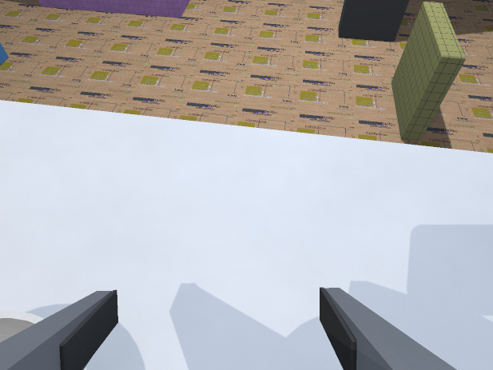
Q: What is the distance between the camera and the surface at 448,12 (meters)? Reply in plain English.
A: The camera sees the surface at 448,12 at a depth of 2.00 m.
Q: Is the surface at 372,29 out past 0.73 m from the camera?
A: Yes.
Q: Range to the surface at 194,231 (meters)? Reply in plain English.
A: From where the picture was taken, the surface at 194,231 is about 0.20 m away.
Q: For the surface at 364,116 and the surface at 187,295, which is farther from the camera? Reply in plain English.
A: Between the surface at 364,116 and the surface at 187,295, the greater distance from the camera belongs to the surface at 364,116.
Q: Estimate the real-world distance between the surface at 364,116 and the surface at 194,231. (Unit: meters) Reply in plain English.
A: The surface at 364,116 and the surface at 194,231 sit about 1.39 m from each other.
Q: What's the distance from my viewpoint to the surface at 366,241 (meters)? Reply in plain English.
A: The camera depth at the surface at 366,241 is 0.20 m.
